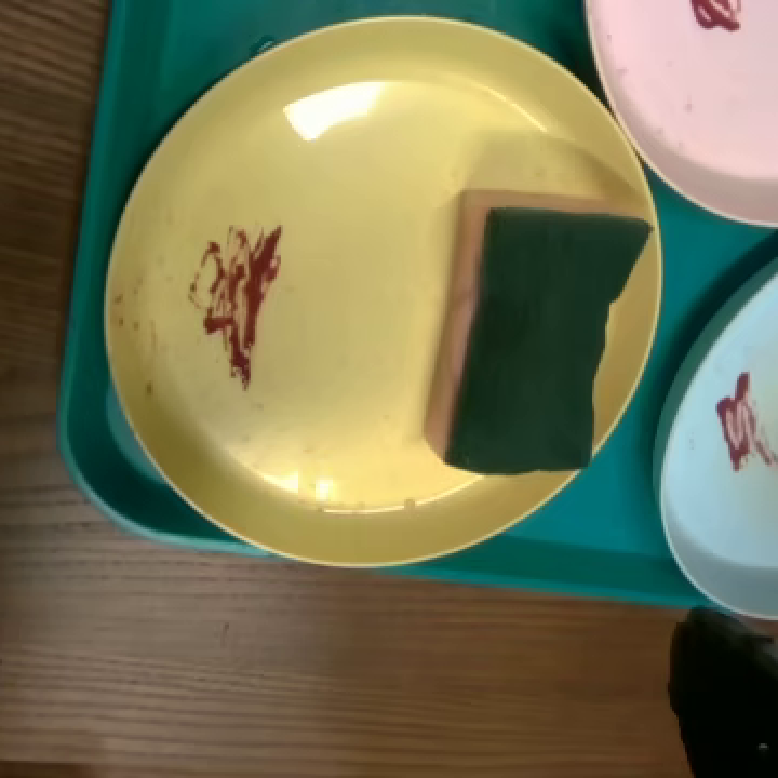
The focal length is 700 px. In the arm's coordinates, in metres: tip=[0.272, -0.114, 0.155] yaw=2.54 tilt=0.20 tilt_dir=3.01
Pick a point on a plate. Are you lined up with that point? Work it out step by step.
Plate: pixel (392, 111)
Where the gripper would land: (250, 322)
Offset right in the picture ~ 0.047 m
Offset up in the picture ~ 0.070 m
Picture right, in the arm's axes = (cos(yaw), sin(yaw)) = (cos(2.54), sin(2.54)) = (-0.824, 0.566)
Picture up, in the arm's axes = (-sin(yaw), cos(yaw)) = (-0.566, -0.824)
Move = offset right * picture right + offset up * picture up = 0.047 * (-0.824, 0.566) + 0.070 * (-0.566, -0.824) = (-0.078, -0.031) m
Target = tip + move = (0.272, -0.114) + (-0.078, -0.031) = (0.194, -0.145) m
Length of the move = sqrt((-0.078)**2 + (-0.031)**2) = 0.084 m
Lined up (within 0.02 m)? 0.084 >= 0.02, so no
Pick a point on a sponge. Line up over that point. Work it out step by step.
Sponge: pixel (552, 249)
Where the gripper would land: (250, 322)
Offset right in the picture ~ 0.091 m
Offset up in the picture ~ 0.030 m
Picture right, in the arm's axes = (cos(yaw), sin(yaw)) = (cos(2.54), sin(2.54)) = (-0.824, 0.566)
Picture up, in the arm's axes = (-sin(yaw), cos(yaw)) = (-0.566, -0.824)
Move = offset right * picture right + offset up * picture up = 0.091 * (-0.824, 0.566) + 0.030 * (-0.566, -0.824) = (-0.092, 0.027) m
Target = tip + move = (0.272, -0.114) + (-0.092, 0.027) = (0.180, -0.087) m
Length of the move = sqrt((-0.092)**2 + 0.027**2) = 0.096 m
Lined up before the move (within 0.02 m)? 0.096 >= 0.02, so no
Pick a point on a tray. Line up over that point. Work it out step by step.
Tray: pixel (584, 550)
Where the gripper would land: (250, 322)
Offset right in the picture ~ 0.143 m
Offset up in the picture ~ -0.107 m
Picture right, in the arm's axes = (cos(yaw), sin(yaw)) = (cos(2.54), sin(2.54)) = (-0.824, 0.566)
Picture up, in the arm's axes = (-sin(yaw), cos(yaw)) = (-0.566, -0.824)
Move = offset right * picture right + offset up * picture up = 0.143 * (-0.824, 0.566) + (-0.107) * (-0.566, -0.824) = (-0.057, 0.169) m
Target = tip + move = (0.272, -0.114) + (-0.057, 0.169) = (0.215, 0.055) m
Length of the move = sqrt((-0.057)**2 + 0.169**2) = 0.178 m
Lined up before the move (within 0.02 m)? 0.178 >= 0.02, so no
